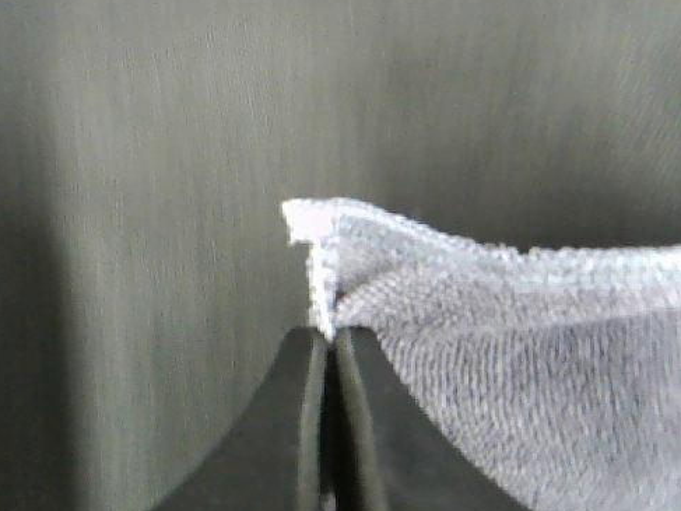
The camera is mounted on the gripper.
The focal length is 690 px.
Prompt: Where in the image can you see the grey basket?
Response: Grey basket not found.

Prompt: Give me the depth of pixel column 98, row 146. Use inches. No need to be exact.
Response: 9

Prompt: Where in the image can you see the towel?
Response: column 551, row 367

